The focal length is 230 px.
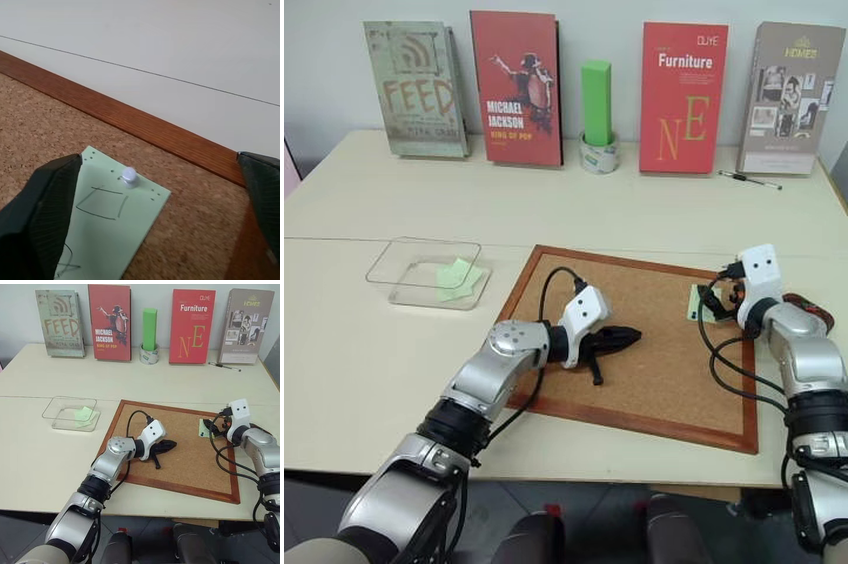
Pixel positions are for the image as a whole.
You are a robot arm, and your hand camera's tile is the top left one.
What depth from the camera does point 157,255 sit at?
93 mm

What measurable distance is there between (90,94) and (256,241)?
4.66 inches

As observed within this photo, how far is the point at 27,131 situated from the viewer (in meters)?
0.131

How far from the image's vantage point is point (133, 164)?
0.119 meters

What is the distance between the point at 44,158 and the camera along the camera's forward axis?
120 millimetres

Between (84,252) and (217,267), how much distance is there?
0.053 meters

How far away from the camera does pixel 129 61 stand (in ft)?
0.613

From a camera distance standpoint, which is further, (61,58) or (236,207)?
(61,58)

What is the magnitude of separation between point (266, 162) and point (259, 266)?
0.042 metres

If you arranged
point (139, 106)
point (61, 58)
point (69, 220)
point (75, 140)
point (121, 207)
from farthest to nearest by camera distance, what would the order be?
1. point (61, 58)
2. point (139, 106)
3. point (75, 140)
4. point (121, 207)
5. point (69, 220)

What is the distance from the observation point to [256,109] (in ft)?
0.513

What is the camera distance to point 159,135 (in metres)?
0.128

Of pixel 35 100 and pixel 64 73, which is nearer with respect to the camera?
pixel 35 100

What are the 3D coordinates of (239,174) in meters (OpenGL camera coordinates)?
(0.049, -0.017, -0.114)

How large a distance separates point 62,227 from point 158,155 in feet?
0.204

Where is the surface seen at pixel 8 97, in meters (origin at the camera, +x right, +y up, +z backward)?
(-0.086, 0.028, -0.147)

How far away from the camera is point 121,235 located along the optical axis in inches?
3.83

